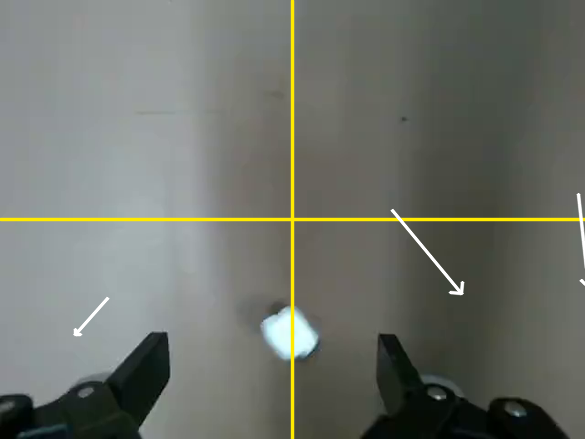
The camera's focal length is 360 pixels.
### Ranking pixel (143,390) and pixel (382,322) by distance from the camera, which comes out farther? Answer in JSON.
{"answer": "pixel (382,322)"}

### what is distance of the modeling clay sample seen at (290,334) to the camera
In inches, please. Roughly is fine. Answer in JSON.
{"answer_in": 12}

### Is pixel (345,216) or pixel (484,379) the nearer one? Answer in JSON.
{"answer": "pixel (345,216)"}

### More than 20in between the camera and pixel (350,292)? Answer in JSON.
{"answer": false}

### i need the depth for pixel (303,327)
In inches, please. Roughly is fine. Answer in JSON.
{"answer_in": 12}

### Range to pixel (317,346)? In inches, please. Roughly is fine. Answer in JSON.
{"answer_in": 13}

